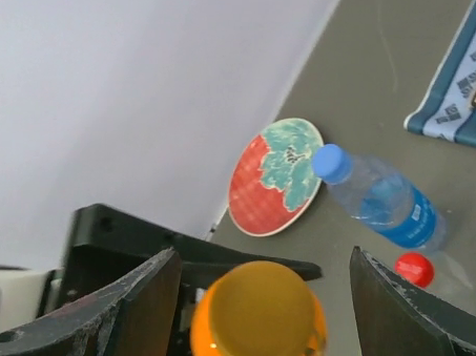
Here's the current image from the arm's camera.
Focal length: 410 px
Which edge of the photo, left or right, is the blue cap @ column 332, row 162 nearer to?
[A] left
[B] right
B
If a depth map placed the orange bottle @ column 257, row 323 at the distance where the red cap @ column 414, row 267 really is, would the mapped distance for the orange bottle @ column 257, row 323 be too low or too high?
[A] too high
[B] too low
A
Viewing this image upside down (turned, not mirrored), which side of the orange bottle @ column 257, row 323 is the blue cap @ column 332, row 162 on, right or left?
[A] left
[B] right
A
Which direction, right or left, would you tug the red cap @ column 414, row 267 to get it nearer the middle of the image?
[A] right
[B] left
B
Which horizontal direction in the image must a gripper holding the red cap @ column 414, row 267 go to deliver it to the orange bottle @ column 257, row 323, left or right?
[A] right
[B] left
B
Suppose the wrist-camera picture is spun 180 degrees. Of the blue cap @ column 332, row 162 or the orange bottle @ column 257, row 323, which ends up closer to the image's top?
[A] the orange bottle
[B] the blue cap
A
